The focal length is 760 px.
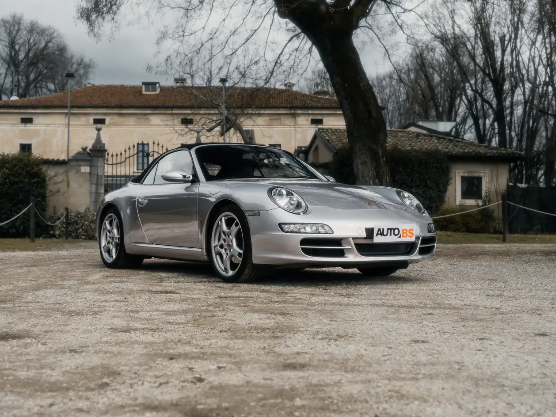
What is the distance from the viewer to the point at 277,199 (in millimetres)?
6513

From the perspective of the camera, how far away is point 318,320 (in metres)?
4.58

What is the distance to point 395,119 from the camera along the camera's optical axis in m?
56.2

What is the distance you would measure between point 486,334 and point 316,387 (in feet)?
5.11

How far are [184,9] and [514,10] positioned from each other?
26.3 ft

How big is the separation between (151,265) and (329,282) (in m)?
3.07

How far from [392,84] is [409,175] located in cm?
2404

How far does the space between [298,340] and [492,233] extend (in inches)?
1062

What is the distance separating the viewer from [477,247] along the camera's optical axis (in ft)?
49.0

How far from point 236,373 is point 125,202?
559cm

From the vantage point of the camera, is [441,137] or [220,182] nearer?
[220,182]

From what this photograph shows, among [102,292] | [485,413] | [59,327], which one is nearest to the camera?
[485,413]

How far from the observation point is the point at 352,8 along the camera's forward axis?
15580 mm

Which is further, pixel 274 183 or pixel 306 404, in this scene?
pixel 274 183

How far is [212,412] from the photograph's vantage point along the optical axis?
257cm

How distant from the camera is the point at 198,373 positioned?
3152 mm

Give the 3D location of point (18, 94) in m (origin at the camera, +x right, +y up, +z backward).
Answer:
(-20.40, 8.94, -59.03)

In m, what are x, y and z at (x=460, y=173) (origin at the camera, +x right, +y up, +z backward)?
(8.66, 1.66, -35.94)

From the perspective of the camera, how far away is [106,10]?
1667cm

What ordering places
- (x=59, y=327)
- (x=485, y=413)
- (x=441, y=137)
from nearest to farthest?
(x=485, y=413)
(x=59, y=327)
(x=441, y=137)

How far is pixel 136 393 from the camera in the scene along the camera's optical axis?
110 inches

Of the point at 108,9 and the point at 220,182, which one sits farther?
the point at 108,9

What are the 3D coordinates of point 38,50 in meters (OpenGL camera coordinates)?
(-18.89, 12.45, -59.26)
